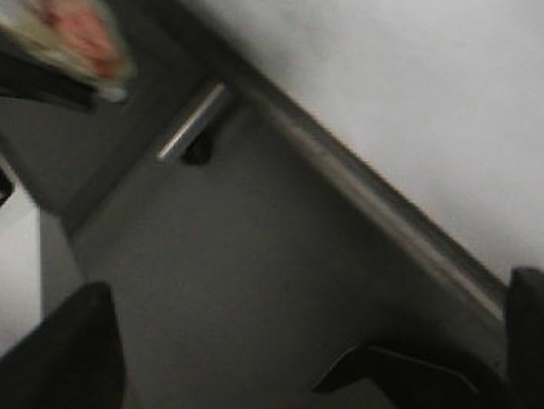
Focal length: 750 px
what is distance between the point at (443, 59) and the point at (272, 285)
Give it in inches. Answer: 44.0 in
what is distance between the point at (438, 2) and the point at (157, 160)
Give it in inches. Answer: 52.6 in
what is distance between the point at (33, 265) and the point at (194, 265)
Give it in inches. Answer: 35.7 in
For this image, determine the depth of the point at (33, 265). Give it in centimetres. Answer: 52.8 cm
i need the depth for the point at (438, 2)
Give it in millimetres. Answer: 212 mm
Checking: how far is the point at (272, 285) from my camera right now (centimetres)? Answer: 132.3 cm
